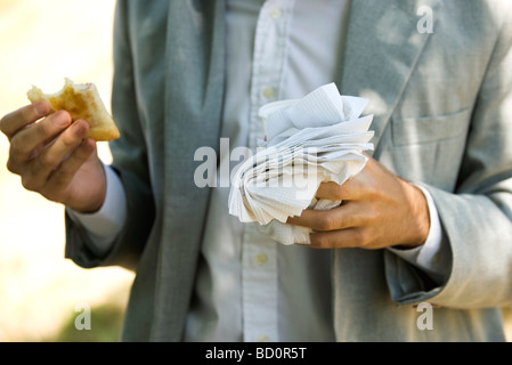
the white paper napkin near <300, 160>_width - 16.0 centimeters.
